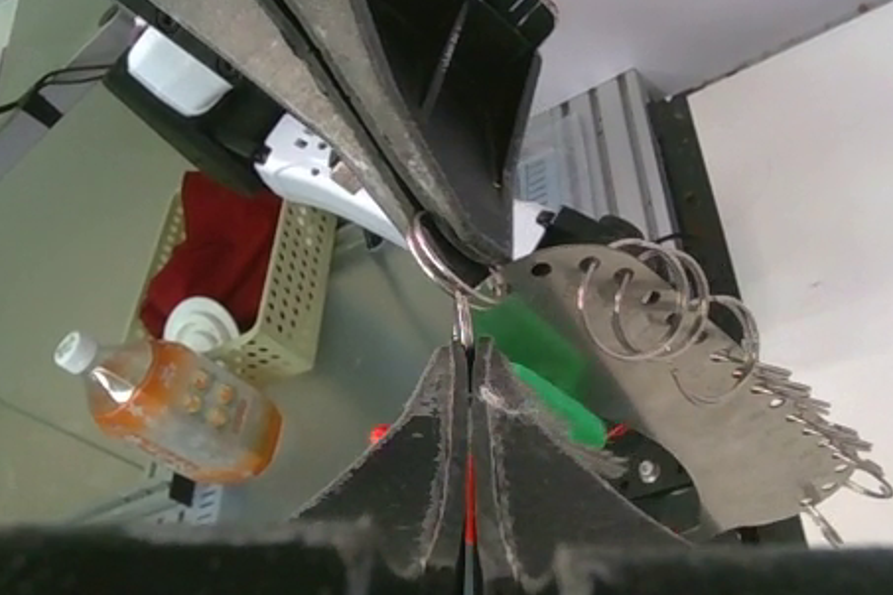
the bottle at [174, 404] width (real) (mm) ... 88
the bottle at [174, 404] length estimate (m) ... 0.202
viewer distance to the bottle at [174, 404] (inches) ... 26.9
